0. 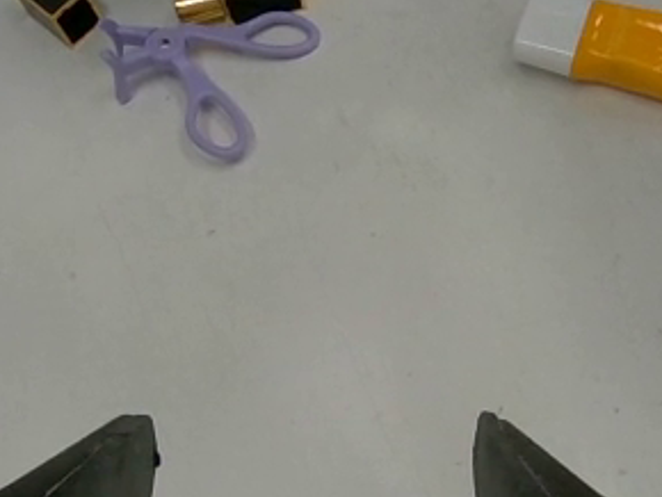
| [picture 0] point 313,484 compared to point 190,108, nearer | point 313,484 |
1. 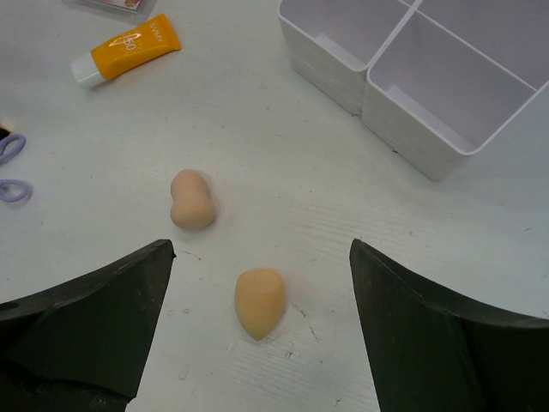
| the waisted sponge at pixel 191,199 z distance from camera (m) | 0.290 |
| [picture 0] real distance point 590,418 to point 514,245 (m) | 0.079 |
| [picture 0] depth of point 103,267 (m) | 0.403 |
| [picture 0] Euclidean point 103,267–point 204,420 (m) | 0.089 |
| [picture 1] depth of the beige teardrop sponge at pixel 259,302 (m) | 0.262 |
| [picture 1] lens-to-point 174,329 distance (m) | 0.303 |
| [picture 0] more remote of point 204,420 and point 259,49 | point 259,49 |
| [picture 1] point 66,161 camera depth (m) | 0.364 |
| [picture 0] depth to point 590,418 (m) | 0.332 |
